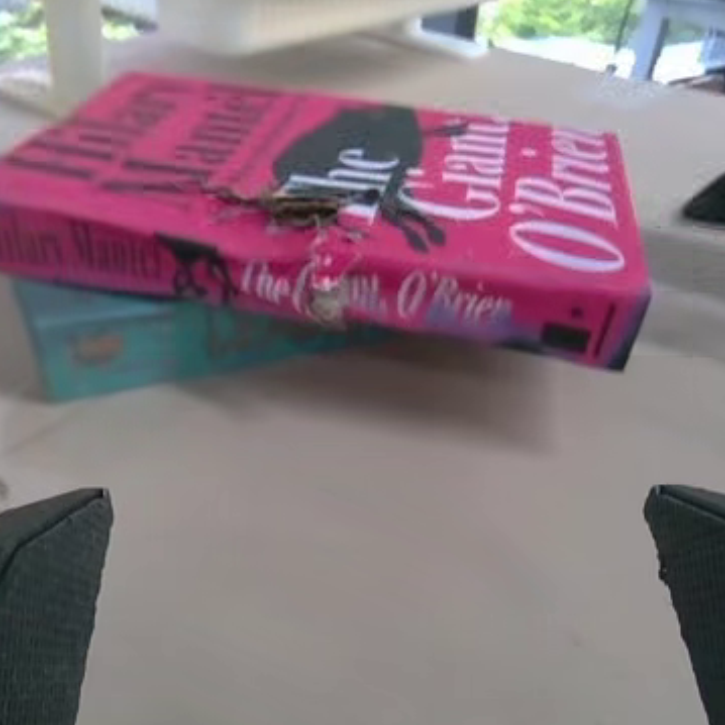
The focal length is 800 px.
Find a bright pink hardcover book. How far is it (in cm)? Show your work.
Pixel: (487, 229)
Edges: (0, 158), (643, 255)
Apparent span = √((643 - 0)² + (255 - 158)²) = 650 px
True span ≈ 21.9 cm
Distance = focal length × true span / apparent span = 800 × 21.9 / 650 = 27.0 cm
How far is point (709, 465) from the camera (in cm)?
25.8
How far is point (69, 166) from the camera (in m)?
0.276
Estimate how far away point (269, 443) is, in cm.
25.4
